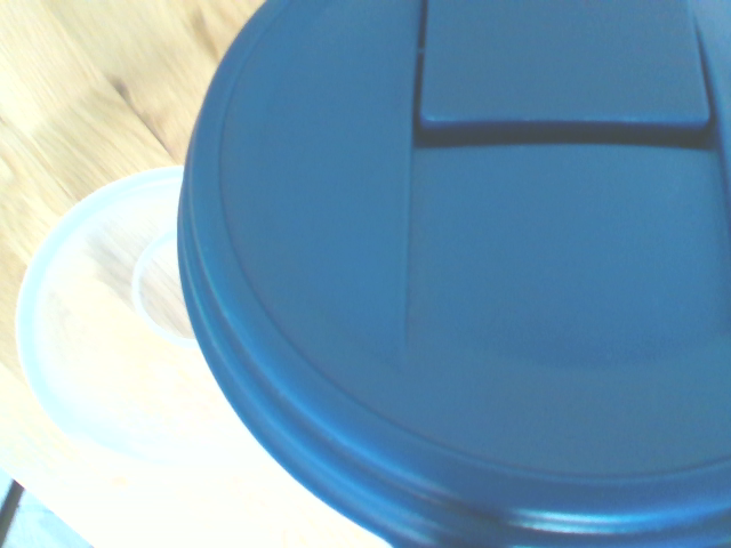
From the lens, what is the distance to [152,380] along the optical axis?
427mm

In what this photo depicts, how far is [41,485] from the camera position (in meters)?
0.436

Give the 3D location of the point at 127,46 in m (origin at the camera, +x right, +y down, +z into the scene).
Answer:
(-0.132, -0.122, 0.385)

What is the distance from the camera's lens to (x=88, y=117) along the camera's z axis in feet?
1.283

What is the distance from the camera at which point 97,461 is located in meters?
0.442

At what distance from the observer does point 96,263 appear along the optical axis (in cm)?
40.5

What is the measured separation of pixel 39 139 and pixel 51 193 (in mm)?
30

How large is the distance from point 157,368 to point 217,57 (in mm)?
190

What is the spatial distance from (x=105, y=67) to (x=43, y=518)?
1006 mm

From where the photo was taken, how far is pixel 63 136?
0.391 meters

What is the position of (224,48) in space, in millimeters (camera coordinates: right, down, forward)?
(-81, -125, 396)

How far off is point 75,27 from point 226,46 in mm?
80

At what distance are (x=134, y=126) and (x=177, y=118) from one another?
0.080ft

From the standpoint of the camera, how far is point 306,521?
19.02 inches

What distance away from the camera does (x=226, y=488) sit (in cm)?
46.4

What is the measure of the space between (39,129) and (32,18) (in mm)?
58

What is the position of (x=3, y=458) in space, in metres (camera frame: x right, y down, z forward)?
(-0.222, 0.117, 0.427)

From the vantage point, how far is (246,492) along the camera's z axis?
0.468 meters
